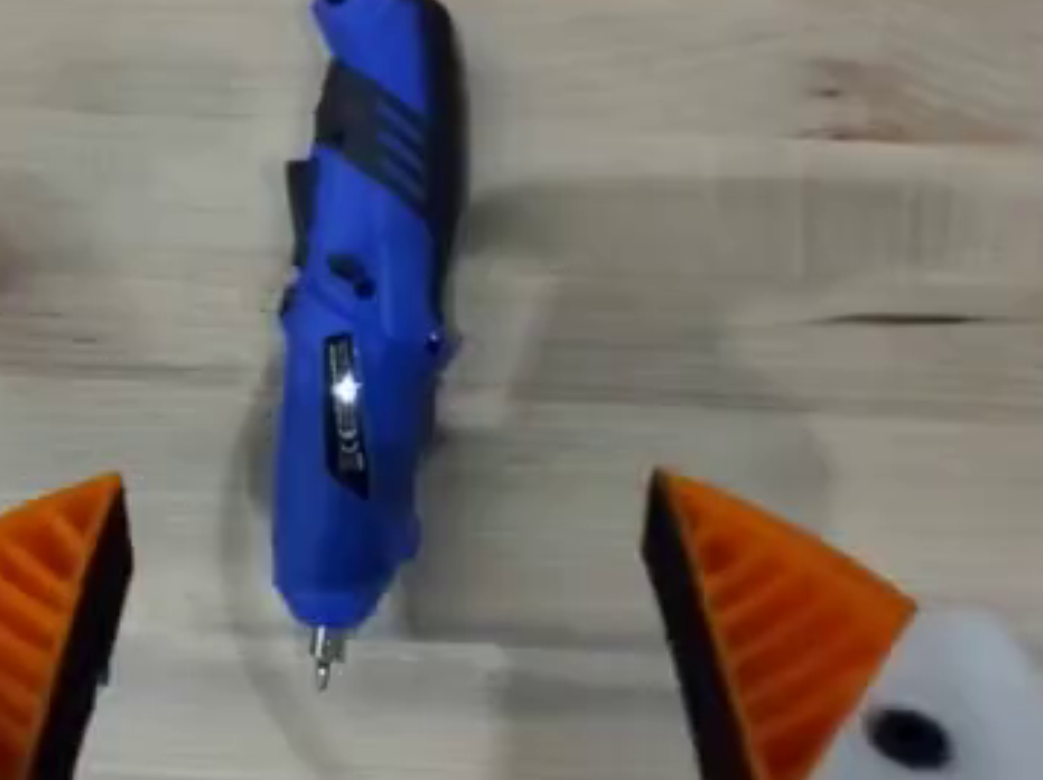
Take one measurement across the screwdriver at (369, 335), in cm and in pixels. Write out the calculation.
True size ~ 5.4 cm
Edges: (282, 329), (451, 341)
Size in the image = sqrt((451 - 282)**2 + (341 - 329)**2) = 169 px
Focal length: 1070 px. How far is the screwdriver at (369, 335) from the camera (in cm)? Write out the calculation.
Depth = focal length * true size / size in the image = 1070 * 5.4 / 169 = 34.2 cm
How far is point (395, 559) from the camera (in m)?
0.344
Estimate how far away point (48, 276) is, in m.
0.371
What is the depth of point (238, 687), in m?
0.388
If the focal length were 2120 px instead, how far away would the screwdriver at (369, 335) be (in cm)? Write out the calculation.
Depth = focal length * true size / size in the image = 2120 * 5.4 / 169 = 67.7 cm
